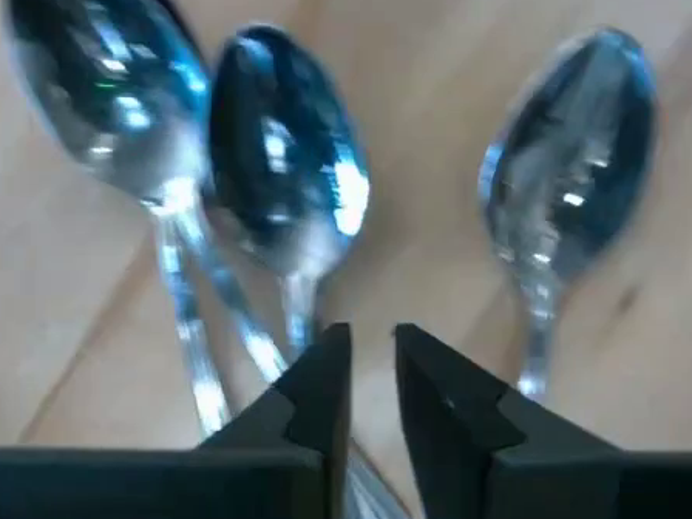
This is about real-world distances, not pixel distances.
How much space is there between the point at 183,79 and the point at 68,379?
0.088 meters

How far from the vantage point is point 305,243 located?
0.111 m

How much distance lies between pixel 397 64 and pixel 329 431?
0.097 m

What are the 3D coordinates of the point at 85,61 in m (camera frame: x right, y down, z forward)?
(-0.057, -0.044, 0.107)

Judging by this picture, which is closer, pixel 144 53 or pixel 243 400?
pixel 144 53

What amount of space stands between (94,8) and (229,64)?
0.033 meters

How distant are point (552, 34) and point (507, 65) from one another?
0.044 ft

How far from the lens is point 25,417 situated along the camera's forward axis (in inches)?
5.36

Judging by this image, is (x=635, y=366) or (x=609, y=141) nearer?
(x=609, y=141)

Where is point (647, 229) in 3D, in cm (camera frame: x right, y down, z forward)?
(8.0, -0.8, 13.4)

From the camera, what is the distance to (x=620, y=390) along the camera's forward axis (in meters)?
0.140

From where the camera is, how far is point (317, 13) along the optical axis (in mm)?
124

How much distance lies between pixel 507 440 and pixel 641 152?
8.3 cm

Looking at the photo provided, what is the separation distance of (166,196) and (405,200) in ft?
0.197

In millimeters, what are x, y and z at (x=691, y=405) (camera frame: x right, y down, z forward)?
(95, 40, 141)

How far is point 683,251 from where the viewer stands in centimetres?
13.5

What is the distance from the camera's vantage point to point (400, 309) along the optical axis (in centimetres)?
13.5

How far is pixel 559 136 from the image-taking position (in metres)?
0.110

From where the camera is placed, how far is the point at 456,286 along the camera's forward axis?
13.5 centimetres

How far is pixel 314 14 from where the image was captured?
124 mm

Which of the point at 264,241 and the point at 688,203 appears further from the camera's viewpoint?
the point at 688,203
